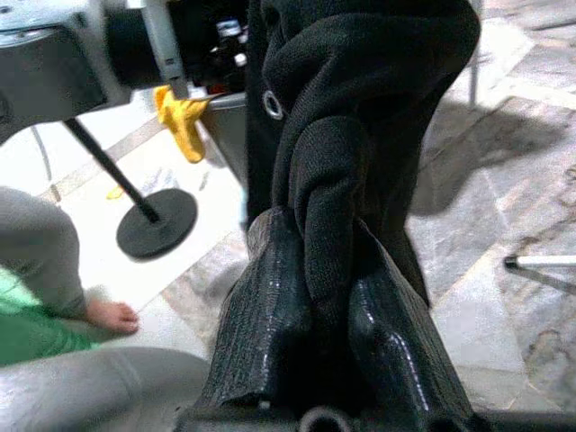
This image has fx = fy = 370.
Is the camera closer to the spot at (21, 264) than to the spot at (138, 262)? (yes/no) Yes
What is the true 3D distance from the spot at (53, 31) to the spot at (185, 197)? 106.1 cm
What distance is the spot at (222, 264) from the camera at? 102.7 cm
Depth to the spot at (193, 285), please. 100.7 cm
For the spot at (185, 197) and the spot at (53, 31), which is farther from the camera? The spot at (185, 197)
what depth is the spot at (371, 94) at 7.5 cm
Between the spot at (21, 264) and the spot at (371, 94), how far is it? 82.0 cm
